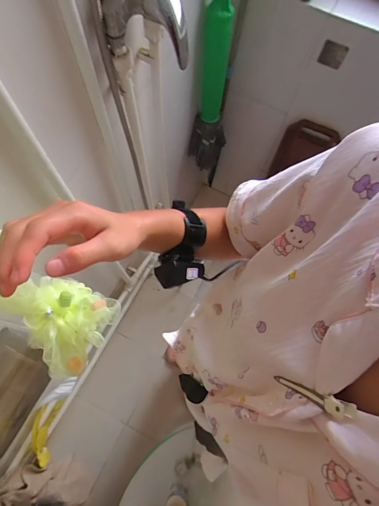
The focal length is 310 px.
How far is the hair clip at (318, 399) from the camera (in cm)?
23.6
